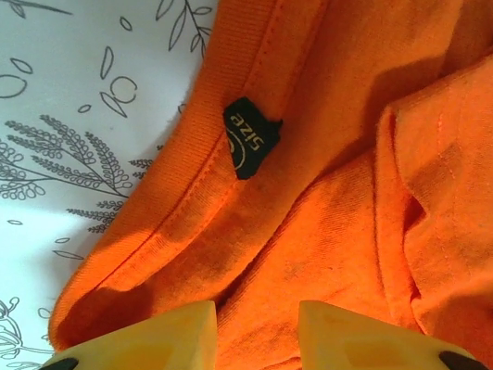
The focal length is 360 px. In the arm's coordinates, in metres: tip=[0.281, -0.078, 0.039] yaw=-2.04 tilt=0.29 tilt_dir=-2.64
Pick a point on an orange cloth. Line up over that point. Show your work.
Orange cloth: at (393, 209)
Spot straight below the gripper: (243, 266)
Offset right in the picture ≈ 0.045 m
Offset up in the picture ≈ 0.013 m
Picture right, in the arm's axes = (cos(yaw), sin(yaw)) = (cos(-2.04), sin(-2.04)) = (-0.452, -0.892)
Picture up, in the arm's axes = (-sin(yaw), cos(yaw)) = (0.892, -0.452)
Move = offset right × picture right + offset up × picture up = 0.045 × (-0.452, -0.892) + 0.013 × (0.892, -0.452) = (-0.009, -0.046) m
Target = tip + move = (0.281, -0.078) + (-0.009, -0.046) = (0.272, -0.124) m
Length of the move = √((-0.009)² + (-0.046)²) = 0.047 m
Lined up before the move (within 0.02 m)? 0.047 ≥ 0.02, so no
